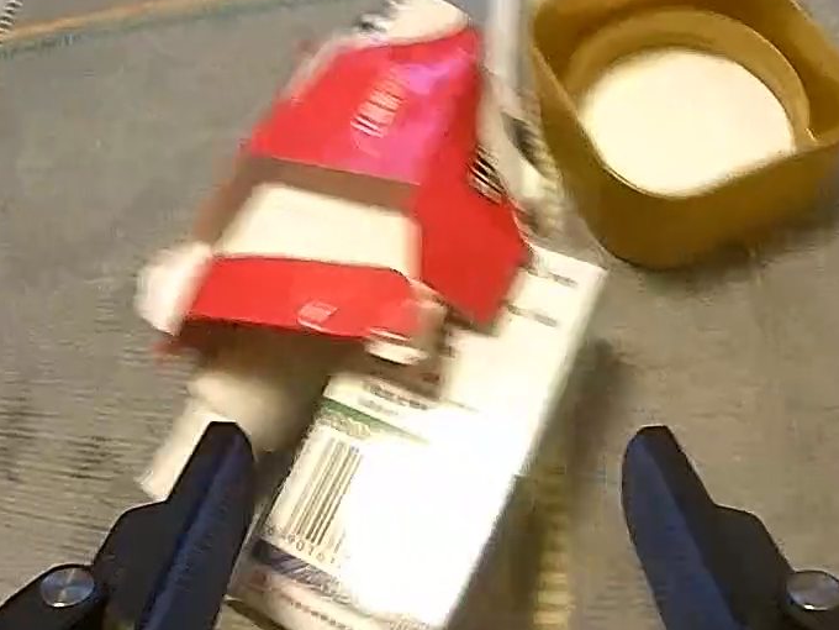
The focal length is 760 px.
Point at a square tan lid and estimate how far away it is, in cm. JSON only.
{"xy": [695, 103], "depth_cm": 17.3}
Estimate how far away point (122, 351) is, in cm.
17.0
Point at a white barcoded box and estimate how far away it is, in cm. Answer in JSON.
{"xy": [411, 498], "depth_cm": 10.9}
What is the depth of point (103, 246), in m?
0.19
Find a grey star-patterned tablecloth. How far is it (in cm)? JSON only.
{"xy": [821, 437], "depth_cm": 13.2}
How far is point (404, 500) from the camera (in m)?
0.11
